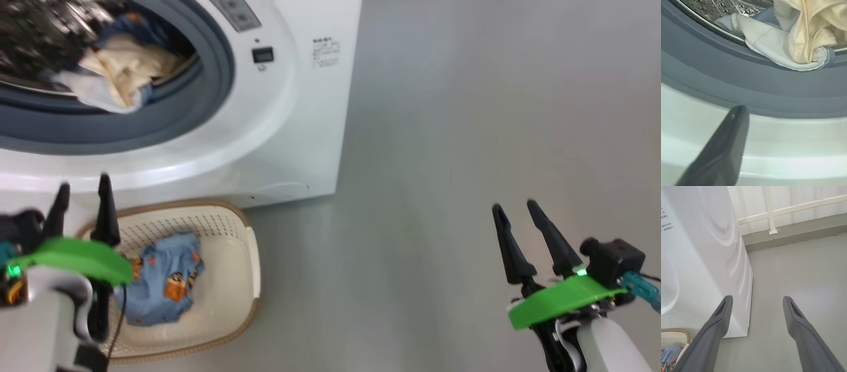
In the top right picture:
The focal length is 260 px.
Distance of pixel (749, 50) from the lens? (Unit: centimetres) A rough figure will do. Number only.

26

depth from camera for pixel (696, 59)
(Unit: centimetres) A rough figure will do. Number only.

22

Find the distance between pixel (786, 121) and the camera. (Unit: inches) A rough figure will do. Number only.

10

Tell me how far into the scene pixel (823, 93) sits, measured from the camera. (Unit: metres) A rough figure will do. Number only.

0.22

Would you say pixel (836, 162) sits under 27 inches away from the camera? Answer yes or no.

Yes

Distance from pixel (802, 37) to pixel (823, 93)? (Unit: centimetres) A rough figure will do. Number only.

6

